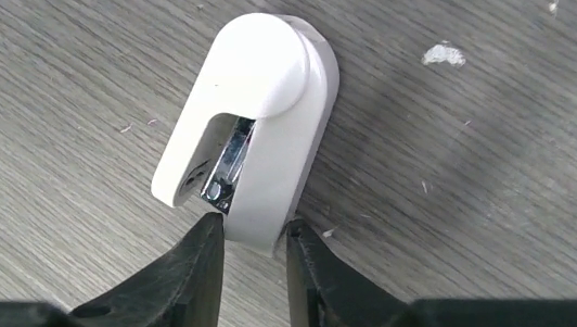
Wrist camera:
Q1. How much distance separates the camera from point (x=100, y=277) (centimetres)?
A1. 18.3 cm, roughly.

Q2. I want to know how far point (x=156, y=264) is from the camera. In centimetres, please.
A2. That's 10.0 cm.

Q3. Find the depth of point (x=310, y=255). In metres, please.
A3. Depth: 0.106 m.

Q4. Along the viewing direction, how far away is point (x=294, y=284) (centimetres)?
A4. Its depth is about 12.5 cm.

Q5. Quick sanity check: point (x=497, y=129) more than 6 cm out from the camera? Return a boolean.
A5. true

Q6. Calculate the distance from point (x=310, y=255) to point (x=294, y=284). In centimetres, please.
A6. Straight line: 2.2 cm.

